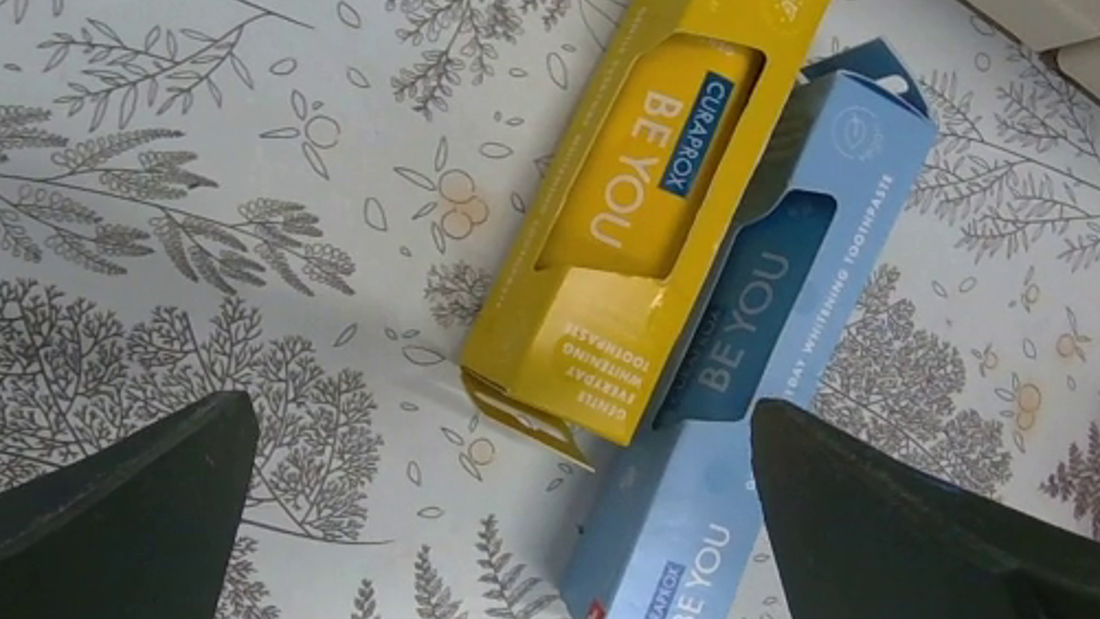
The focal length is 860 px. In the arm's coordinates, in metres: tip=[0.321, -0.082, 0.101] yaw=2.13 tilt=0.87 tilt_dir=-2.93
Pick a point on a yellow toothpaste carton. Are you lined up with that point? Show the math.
Yellow toothpaste carton: at (600, 284)
Spot straight below the gripper: (388, 359)
Gap right in the picture ≈ 0.042 m
Gap up in the picture ≈ 0.020 m
Picture right, in the arm's axes = (cos(yaw), sin(yaw)) = (cos(2.13), sin(2.13)) = (-0.531, 0.848)
Picture up, in the arm's axes = (-sin(yaw), cos(yaw)) = (-0.848, -0.531)
Move = gap right × picture right + gap up × picture up = 0.042 × (-0.531, 0.848) + 0.020 × (-0.848, -0.531) = (-0.039, 0.025) m
Target = tip + move = (0.321, -0.082) + (-0.039, 0.025) = (0.282, -0.057) m
Distance to move = √((-0.039)² + 0.025²) = 0.046 m
Lined up (within 0.02 m)? 0.046 ≥ 0.02, so no
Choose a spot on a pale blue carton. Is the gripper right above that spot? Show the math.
Pale blue carton: at (672, 525)
Spot straight below the gripper: (388, 359)
Gap right in the picture ≈ 0.062 m
Gap up in the picture ≈ -0.040 m
Picture right, in the arm's axes = (cos(yaw), sin(yaw)) = (cos(2.13), sin(2.13)) = (-0.531, 0.848)
Picture up, in the arm's axes = (-sin(yaw), cos(yaw)) = (-0.848, -0.531)
Move = gap right × picture right + gap up × picture up = 0.062 × (-0.531, 0.848) + (-0.040) × (-0.848, -0.531) = (0.001, 0.074) m
Target = tip + move = (0.321, -0.082) + (0.001, 0.074) = (0.322, -0.008) m
Distance to move = √(0.001² + 0.074²) = 0.074 m
Lined up (within 0.02 m)? 0.074 ≥ 0.02, so no
